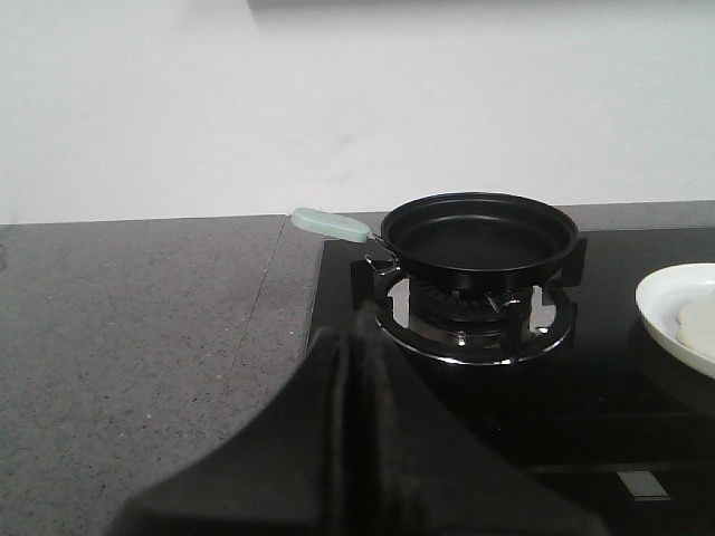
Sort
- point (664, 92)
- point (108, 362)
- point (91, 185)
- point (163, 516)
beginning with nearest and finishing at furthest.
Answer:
point (163, 516) < point (108, 362) < point (664, 92) < point (91, 185)

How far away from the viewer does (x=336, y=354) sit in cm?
10.8

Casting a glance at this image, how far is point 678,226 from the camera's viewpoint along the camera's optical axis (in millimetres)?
681

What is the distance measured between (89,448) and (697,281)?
53.5 centimetres

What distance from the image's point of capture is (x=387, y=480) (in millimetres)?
71

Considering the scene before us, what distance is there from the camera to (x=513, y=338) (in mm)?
448

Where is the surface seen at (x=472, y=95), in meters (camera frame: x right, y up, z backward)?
(0.145, 0.189, -0.702)

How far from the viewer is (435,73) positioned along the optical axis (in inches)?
27.18

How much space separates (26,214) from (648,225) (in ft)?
2.737

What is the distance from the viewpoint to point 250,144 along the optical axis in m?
0.732

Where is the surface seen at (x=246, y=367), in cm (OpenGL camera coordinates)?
(-9.3, -10.4, -45.7)

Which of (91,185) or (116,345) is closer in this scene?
(116,345)

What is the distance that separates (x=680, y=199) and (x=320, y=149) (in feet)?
1.645

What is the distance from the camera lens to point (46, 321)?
0.541 metres

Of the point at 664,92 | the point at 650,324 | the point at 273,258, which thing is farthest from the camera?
the point at 664,92

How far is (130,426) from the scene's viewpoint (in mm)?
401

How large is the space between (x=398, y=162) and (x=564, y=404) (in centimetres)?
42.3

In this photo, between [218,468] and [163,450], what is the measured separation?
0.354 m

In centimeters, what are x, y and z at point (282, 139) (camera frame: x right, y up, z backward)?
(-10.1, 13.9, -72.8)

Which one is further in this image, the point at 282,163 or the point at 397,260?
the point at 282,163

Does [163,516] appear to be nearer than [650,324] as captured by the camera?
Yes

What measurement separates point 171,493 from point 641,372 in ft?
1.461

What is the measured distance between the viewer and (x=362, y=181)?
0.756 m
